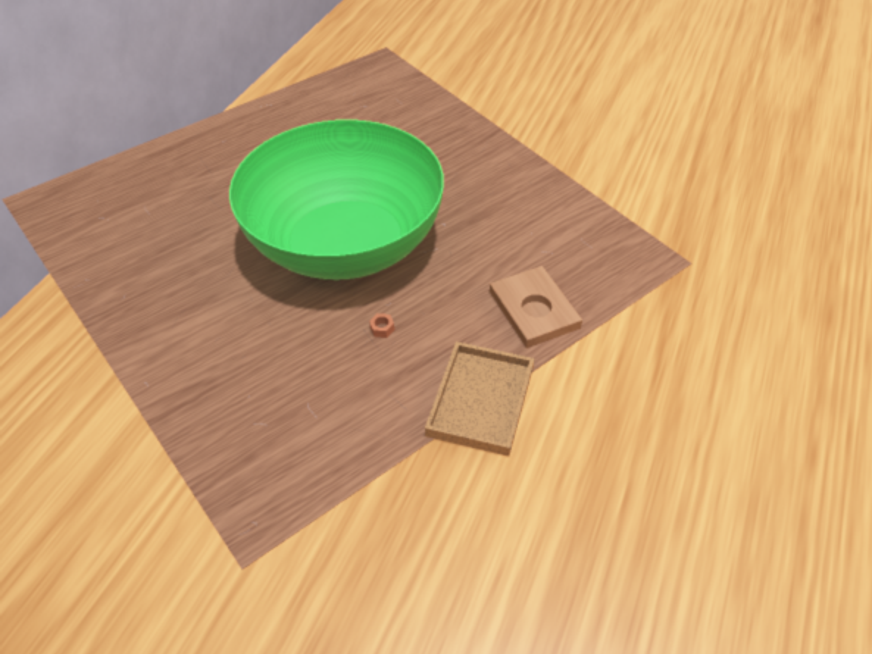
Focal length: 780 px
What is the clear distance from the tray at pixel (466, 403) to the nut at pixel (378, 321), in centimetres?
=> 5 cm
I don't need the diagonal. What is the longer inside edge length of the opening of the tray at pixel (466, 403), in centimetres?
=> 7 cm
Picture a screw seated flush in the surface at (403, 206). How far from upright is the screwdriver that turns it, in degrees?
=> 43 degrees
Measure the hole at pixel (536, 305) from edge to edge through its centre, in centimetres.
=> 2 cm
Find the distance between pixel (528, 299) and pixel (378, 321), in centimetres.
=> 11 cm
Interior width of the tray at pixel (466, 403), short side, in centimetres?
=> 5 cm
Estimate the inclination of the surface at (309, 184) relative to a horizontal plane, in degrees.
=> 47 degrees
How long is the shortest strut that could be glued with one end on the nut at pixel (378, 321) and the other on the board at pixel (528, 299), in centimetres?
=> 8 cm
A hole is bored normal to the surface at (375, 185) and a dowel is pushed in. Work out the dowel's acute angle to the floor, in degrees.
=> 46 degrees
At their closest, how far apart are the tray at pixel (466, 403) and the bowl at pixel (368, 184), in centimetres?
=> 8 cm
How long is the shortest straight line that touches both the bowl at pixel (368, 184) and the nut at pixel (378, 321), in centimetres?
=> 3 cm
